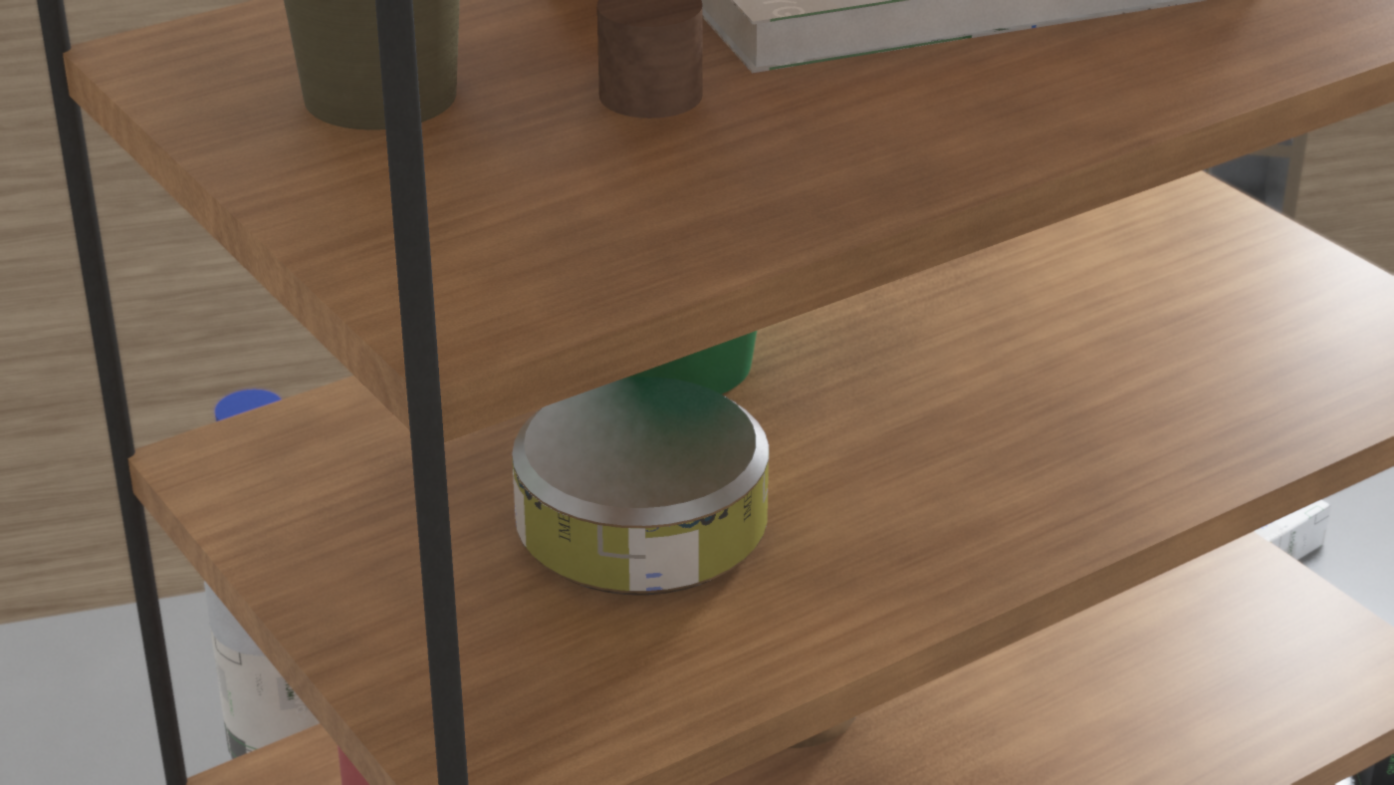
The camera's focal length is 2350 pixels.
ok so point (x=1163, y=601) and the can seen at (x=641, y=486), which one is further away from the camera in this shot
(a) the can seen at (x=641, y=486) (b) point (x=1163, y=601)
b

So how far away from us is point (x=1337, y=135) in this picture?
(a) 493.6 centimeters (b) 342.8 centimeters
b

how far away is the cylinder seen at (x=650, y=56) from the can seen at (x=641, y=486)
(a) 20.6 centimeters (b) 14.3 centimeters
b

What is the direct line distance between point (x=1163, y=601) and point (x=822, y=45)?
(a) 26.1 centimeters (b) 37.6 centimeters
b

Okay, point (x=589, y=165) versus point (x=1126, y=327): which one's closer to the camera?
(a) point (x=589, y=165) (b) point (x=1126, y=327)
a

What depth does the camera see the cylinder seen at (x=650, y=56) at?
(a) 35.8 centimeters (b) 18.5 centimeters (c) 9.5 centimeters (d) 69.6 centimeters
d

